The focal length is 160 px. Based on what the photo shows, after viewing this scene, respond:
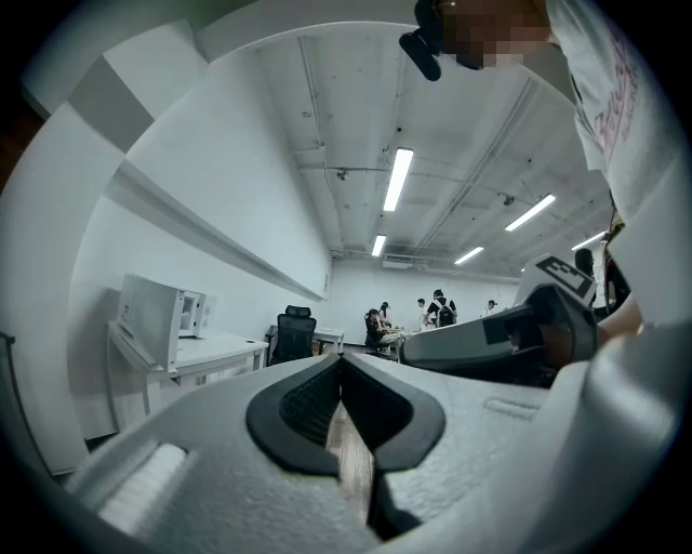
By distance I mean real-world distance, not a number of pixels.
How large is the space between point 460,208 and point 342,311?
432.0cm

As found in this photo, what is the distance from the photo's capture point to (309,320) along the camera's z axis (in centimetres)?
213.0

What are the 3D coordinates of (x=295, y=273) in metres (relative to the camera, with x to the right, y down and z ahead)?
(-0.735, -0.016, 2.592)

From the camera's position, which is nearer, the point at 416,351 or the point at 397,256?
the point at 416,351

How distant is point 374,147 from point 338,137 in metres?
0.515

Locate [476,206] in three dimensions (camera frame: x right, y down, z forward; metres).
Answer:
(3.075, -1.551, 2.927)

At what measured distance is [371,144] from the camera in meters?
1.896

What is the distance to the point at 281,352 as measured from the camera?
1.836 m

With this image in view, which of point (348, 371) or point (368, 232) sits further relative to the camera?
point (368, 232)

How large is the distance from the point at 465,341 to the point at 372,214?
3841 millimetres

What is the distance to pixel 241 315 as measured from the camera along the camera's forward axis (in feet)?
5.062

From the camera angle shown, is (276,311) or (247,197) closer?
(247,197)

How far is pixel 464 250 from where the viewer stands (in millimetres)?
4700

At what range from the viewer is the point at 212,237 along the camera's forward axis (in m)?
1.104

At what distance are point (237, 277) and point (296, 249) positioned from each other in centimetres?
121.3

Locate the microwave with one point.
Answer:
[160, 315]

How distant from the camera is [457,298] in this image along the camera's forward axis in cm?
487.0

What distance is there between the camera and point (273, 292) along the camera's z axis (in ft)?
7.213
